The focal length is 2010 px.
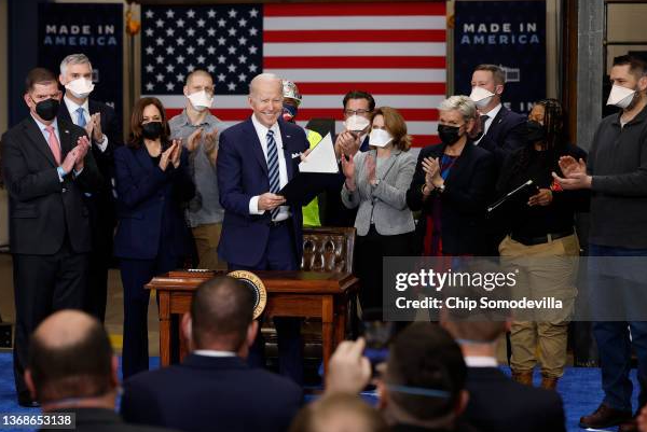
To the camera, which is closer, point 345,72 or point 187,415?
point 187,415

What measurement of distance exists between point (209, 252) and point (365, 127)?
4.24 ft

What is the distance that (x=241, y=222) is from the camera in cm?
1055

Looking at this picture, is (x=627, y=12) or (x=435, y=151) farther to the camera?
(x=627, y=12)

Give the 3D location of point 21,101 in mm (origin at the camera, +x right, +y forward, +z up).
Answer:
(-3549, 23529, 1341)

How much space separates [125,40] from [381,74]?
2.94 m

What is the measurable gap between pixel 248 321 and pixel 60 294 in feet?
18.6

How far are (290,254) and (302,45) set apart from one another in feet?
36.9

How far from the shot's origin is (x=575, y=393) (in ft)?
38.5

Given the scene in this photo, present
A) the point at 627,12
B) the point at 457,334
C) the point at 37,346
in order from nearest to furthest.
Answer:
1. the point at 37,346
2. the point at 457,334
3. the point at 627,12

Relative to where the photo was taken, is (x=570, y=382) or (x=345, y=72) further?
(x=345, y=72)

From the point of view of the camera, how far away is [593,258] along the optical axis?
10.3 m

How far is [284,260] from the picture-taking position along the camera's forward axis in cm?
1063

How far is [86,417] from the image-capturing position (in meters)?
4.71

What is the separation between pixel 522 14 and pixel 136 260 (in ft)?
33.7

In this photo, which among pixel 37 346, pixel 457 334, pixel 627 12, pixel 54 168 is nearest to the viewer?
pixel 37 346

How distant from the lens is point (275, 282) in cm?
994

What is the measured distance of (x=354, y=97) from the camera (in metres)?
13.3

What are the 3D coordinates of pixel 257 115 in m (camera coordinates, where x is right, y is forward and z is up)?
(-0.35, 10.66, 0.53)

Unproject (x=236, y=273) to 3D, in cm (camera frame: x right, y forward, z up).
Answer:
(-43, 992, -28)

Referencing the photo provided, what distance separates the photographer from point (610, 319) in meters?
10.2

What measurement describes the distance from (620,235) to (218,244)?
2.82 m

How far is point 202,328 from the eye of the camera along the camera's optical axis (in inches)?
228
